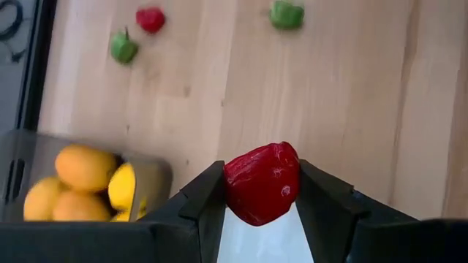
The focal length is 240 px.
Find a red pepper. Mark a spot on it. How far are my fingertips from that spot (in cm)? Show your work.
Where the fingertips would meet: pixel (257, 175), depth ≈ 11.0 cm
Red pepper: pixel (262, 172), depth ≈ 9.3 cm
Forward = object depth - fingertip depth = 9.3 - 11.0 = -1.7 cm
Right of the fingertips ≈ 0.0 cm
Down from the fingertips ≈ -0.4 cm
Distance = √(forward² + right² + down²) = √((-1.7)² + 0.0² + (-0.4)²) = 1.7 cm
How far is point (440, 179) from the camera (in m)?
0.230
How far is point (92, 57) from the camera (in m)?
0.343
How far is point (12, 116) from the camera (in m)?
0.352
